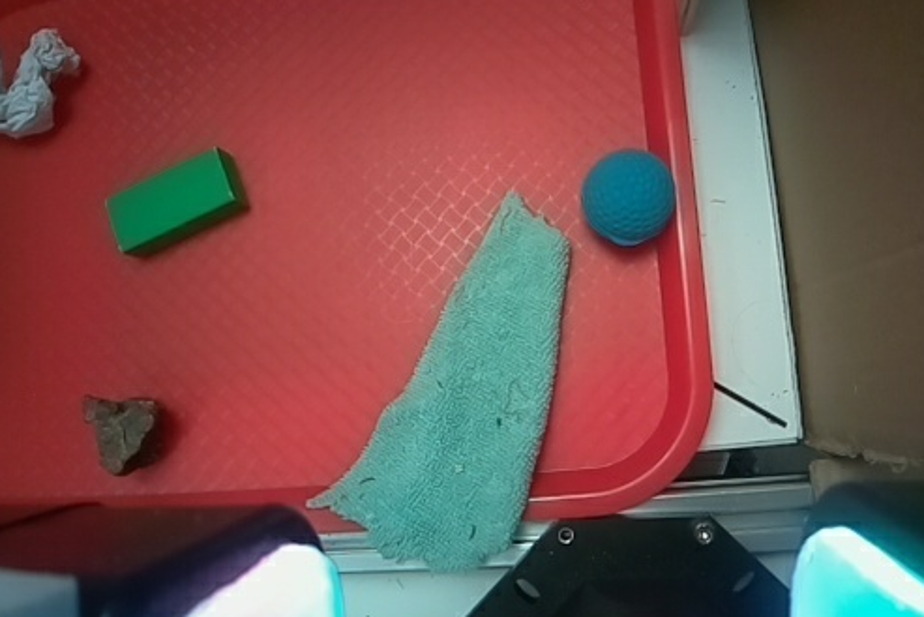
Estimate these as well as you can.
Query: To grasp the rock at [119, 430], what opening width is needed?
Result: 2.6cm
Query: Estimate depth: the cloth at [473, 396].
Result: 28.2cm
